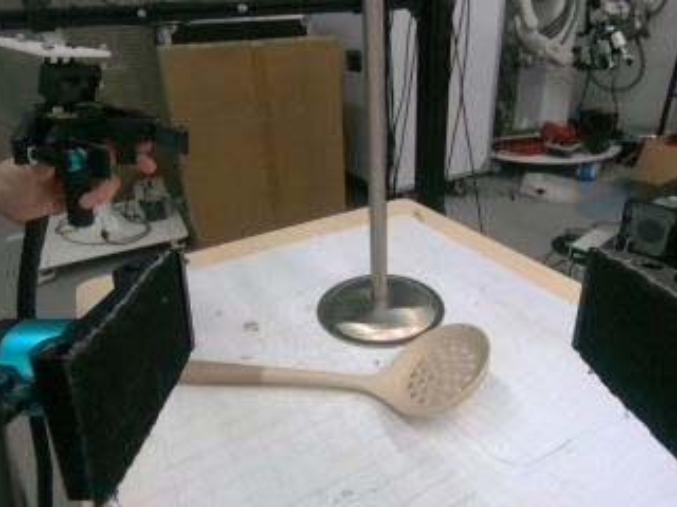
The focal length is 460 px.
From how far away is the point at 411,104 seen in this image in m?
1.693

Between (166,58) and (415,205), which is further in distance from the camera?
(166,58)

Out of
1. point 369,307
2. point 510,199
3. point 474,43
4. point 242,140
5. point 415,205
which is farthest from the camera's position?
point 510,199

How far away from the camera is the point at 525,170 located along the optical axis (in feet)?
10.699

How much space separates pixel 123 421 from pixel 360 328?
433 millimetres

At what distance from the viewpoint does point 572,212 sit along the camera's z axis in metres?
2.655

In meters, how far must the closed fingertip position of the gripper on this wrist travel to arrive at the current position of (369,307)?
0.428

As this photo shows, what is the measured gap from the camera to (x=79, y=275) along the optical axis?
82.41 inches

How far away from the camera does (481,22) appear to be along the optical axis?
2433 millimetres

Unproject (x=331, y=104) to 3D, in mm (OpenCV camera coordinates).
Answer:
(-36, -705, 2173)

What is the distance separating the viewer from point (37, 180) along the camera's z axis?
1.318 ft

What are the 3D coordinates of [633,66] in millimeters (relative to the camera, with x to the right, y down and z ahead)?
(2174, -1381, 3384)

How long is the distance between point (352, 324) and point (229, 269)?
0.227 metres

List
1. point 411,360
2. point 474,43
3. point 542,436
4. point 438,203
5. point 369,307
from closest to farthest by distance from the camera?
point 542,436, point 411,360, point 369,307, point 438,203, point 474,43

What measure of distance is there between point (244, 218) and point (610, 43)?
8.534 ft

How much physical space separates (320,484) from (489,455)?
0.132 meters

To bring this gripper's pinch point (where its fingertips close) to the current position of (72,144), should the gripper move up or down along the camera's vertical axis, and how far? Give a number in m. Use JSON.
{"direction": "up", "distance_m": 0.096}

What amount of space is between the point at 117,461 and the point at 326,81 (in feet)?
7.231

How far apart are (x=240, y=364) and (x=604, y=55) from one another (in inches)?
133.95

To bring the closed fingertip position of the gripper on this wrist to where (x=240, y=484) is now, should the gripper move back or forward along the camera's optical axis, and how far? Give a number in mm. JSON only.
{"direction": "forward", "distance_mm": 231}

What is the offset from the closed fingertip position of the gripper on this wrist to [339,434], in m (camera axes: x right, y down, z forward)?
(-0.007, 0.144, 0.269)

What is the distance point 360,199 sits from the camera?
108.39 inches

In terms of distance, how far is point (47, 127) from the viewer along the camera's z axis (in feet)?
1.244

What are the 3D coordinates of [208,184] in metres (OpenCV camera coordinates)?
(-0.583, -0.308, 2.055)

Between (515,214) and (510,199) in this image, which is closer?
(515,214)

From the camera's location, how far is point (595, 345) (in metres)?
0.081

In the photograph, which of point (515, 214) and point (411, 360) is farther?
point (515, 214)
